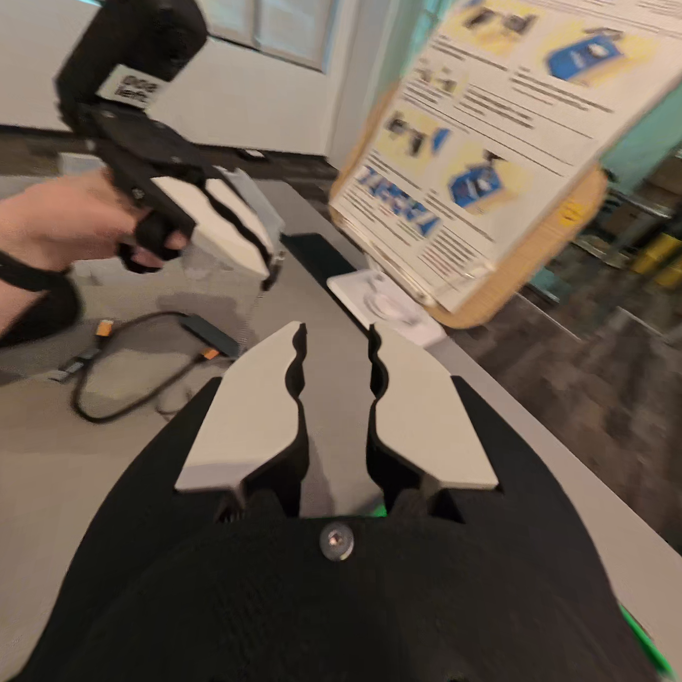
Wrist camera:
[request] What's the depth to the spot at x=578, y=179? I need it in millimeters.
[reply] 309
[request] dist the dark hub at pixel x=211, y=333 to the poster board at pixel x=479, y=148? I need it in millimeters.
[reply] 438
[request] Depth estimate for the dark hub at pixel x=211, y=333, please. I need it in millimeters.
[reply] 420
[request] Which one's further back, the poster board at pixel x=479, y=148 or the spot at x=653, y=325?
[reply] spot at x=653, y=325
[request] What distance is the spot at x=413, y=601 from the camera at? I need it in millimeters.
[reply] 43
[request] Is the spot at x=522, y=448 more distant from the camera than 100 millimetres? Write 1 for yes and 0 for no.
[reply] 0
